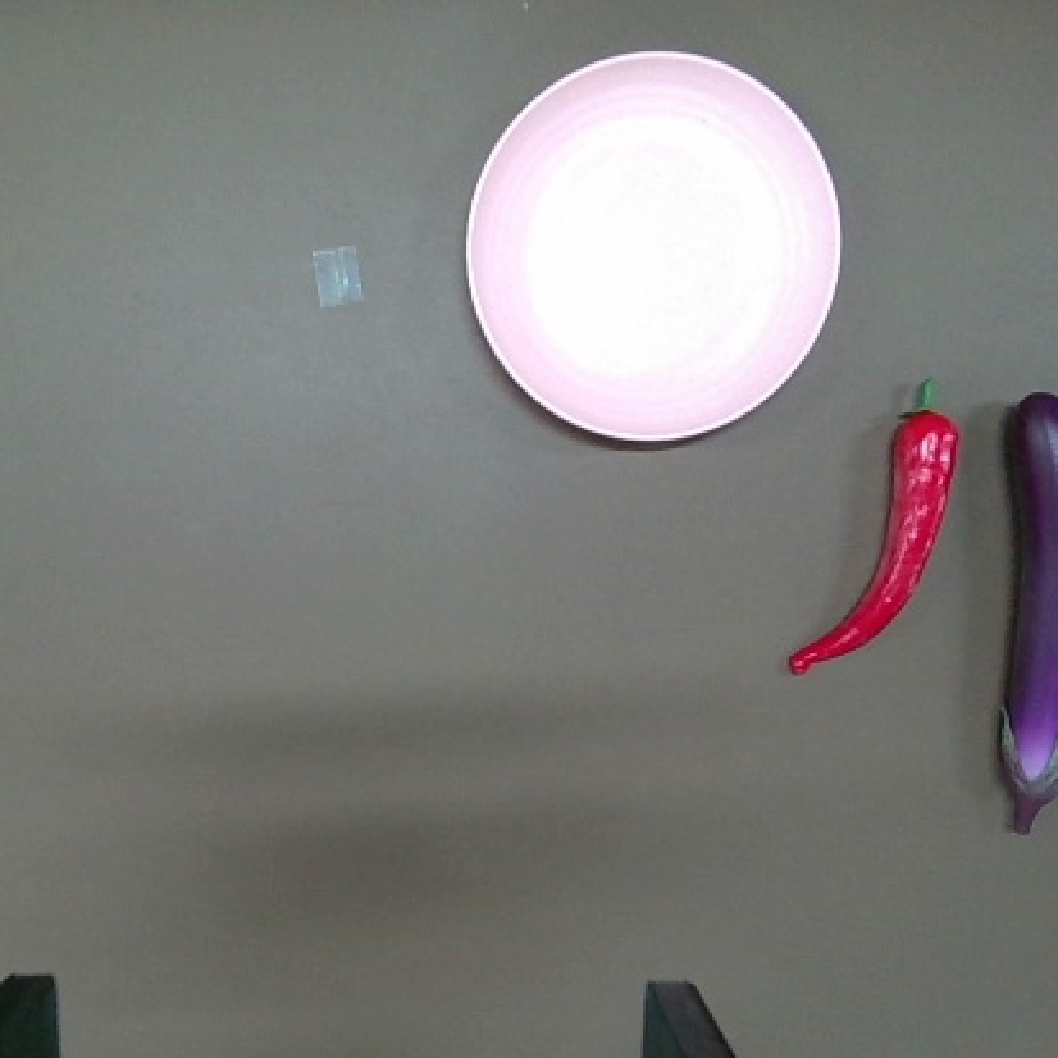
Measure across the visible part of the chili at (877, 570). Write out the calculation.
True size ≈ 14.2 cm
Edges: (837, 656), (949, 417)
Apparent size = √((949 − 837)² + (656 − 417)²) = 264 px
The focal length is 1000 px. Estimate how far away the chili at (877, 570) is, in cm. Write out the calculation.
Distance = focal length × true size ÷ apparent size = 1000 × 14.2 ÷ 264 = 53.8 cm
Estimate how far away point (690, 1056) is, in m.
0.125
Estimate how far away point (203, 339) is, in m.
0.551
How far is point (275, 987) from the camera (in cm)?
60.6
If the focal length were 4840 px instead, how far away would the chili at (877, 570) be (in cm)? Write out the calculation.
Distance = focal length × true size ÷ apparent size = 4840 × 14.2 ÷ 264 = 260.3 cm
